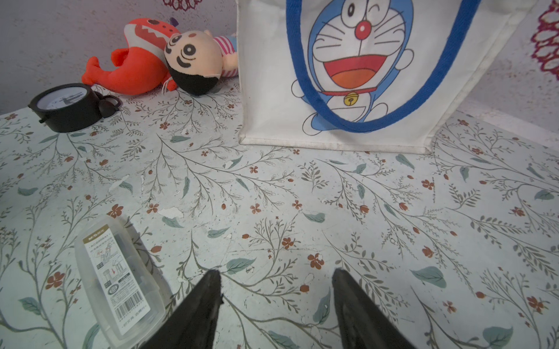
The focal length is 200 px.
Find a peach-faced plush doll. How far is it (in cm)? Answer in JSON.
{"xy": [201, 56], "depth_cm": 35.9}
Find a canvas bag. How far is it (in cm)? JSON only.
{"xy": [400, 56], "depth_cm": 24.0}
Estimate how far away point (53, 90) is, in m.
0.348
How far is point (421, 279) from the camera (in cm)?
20.7
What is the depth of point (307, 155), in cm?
31.5
